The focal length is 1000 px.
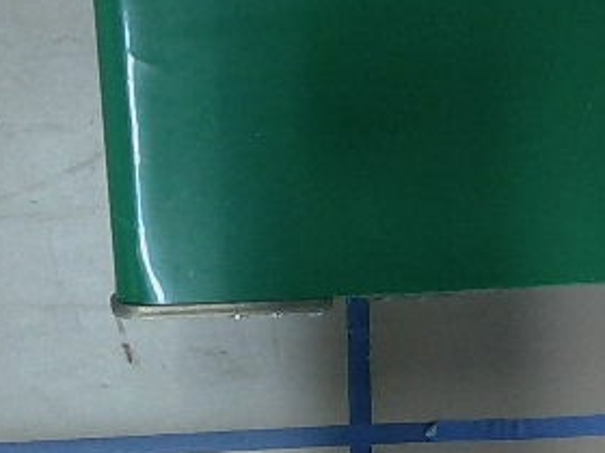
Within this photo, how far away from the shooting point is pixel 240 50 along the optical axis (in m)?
0.346

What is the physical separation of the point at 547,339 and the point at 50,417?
0.224m

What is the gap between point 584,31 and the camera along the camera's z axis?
350 mm

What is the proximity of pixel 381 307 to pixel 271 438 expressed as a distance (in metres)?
0.078

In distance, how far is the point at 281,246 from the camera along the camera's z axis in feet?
1.185

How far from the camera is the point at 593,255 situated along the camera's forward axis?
367 mm

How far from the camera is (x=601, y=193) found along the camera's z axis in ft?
1.191

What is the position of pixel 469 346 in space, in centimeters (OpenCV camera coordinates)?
(7.4, 5.3, 45.1)

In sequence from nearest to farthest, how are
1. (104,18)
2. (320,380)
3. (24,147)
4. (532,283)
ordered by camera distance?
(104,18), (532,283), (24,147), (320,380)

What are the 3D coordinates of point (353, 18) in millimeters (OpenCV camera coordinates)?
(18, -72, 345)

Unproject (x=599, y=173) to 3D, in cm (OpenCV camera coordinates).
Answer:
(10.6, -1.9, 36.1)

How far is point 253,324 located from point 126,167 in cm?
11.8

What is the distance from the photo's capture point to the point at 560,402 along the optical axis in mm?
459

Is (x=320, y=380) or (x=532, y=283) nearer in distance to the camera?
(x=532, y=283)

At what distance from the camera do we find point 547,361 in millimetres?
454

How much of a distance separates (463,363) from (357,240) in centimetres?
11.9

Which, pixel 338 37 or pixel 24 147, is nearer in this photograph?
pixel 338 37

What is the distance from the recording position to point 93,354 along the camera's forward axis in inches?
17.50

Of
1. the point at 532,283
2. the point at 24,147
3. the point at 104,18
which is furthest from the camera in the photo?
the point at 24,147

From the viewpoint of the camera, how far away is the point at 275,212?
0.359 m

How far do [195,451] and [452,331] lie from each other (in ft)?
0.419

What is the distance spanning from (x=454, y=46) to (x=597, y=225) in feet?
0.274

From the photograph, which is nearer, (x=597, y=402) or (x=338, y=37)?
(x=338, y=37)
